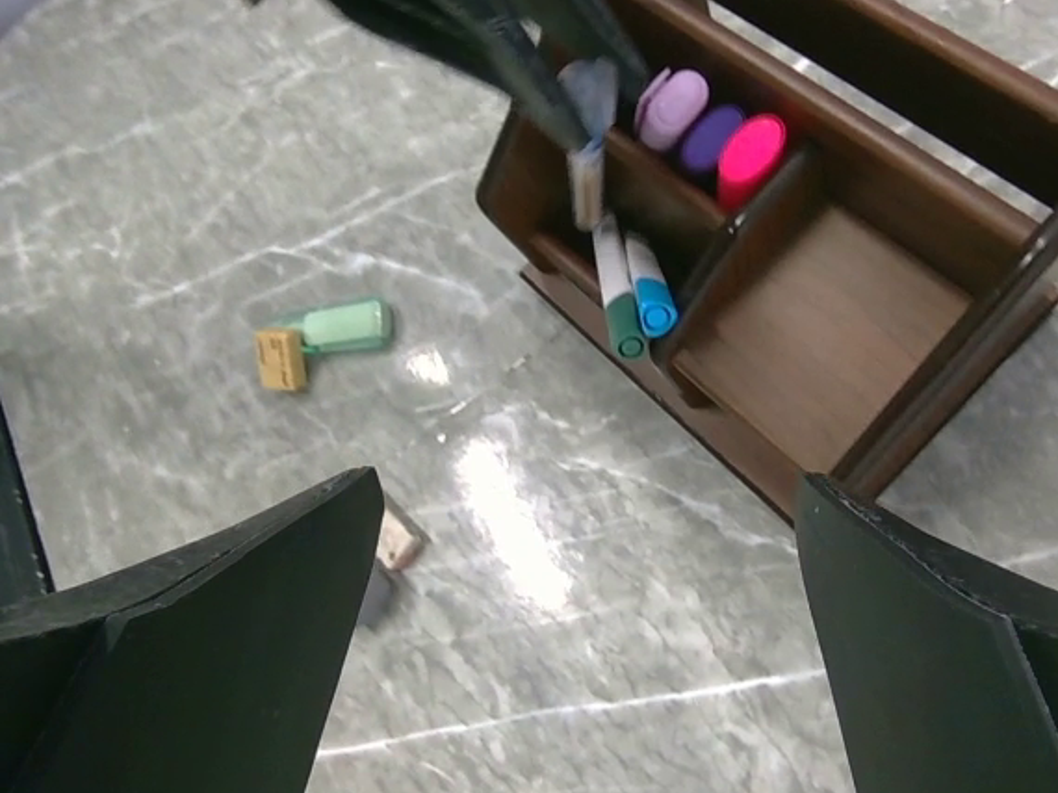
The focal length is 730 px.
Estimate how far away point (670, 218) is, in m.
0.265
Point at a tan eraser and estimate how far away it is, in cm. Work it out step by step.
Position in the image: (279, 346)
Endpoints: (277, 330), (285, 388)
Apparent size = sqrt((285 - 277)^2 + (388 - 330)^2) = 59 px
Physical size: about 3.2 cm
Distance = focal length * physical size / apparent size = 730 * 3.2 / 59 = 39.6 cm
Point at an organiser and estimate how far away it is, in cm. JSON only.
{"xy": [851, 303], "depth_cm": 24.6}
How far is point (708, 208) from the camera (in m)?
0.247
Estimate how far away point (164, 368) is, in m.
0.445
